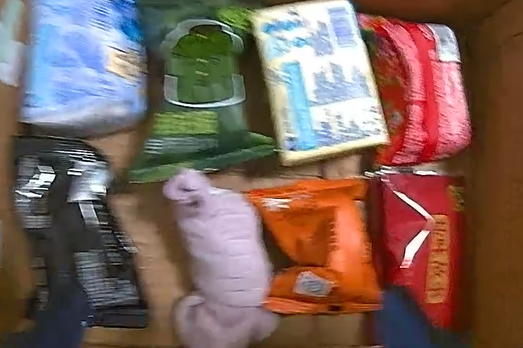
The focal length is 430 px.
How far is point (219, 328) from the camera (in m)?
0.227
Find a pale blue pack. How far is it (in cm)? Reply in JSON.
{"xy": [84, 54], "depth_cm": 23.4}
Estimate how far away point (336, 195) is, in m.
0.235
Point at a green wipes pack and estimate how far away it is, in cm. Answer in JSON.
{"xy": [200, 93], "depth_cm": 22.4}
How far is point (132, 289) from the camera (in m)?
0.241
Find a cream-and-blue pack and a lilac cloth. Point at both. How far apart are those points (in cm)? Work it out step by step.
Cream-and-blue pack: pixel (323, 79), depth ≈ 23.2 cm
Lilac cloth: pixel (224, 268), depth ≈ 22.3 cm
Difference across the image ≈ 11.6 cm
Depth difference = 23.2 - 22.3 = 0.9 cm
Total distance = √(difference across the image² + depth difference²) = √(11.6² + 0.9²) = 11.6 cm
